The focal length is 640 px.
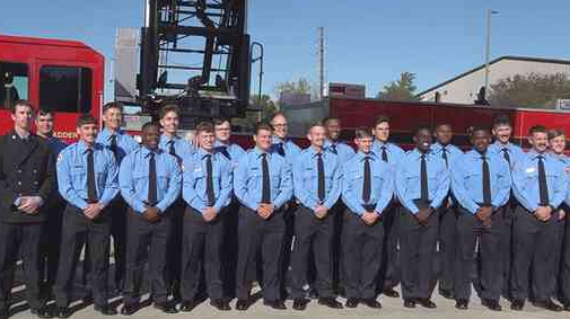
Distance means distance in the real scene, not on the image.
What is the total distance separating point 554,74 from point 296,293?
4152cm

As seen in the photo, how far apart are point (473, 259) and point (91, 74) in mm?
5007

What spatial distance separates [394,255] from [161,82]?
13.2 feet

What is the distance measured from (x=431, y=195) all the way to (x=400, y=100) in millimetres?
3713

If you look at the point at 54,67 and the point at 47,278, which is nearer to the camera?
the point at 47,278

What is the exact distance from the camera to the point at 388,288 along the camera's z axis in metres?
7.05

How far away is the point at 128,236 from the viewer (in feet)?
19.4

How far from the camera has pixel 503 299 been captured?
23.1 feet

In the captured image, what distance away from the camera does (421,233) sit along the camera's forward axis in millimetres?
6553

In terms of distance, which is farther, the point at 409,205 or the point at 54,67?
the point at 54,67

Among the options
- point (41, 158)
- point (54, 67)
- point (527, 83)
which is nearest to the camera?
point (41, 158)

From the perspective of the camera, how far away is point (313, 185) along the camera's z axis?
6355mm

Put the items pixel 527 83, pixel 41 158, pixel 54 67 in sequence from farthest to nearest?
pixel 527 83 → pixel 54 67 → pixel 41 158

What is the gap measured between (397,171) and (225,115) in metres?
3.26

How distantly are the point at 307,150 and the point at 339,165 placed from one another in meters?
0.35

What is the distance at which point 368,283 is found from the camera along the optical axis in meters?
6.40

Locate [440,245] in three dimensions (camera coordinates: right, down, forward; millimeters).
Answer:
(1658, 918, 6903)

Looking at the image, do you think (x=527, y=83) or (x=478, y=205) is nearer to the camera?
(x=478, y=205)

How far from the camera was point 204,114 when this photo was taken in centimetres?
887

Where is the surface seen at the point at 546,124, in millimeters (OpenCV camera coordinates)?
(4478, -593, 11271)

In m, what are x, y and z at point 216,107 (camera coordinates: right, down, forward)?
(-0.97, -0.73, 8.96)

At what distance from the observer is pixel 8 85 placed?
771 centimetres

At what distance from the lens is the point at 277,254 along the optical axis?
6232 mm
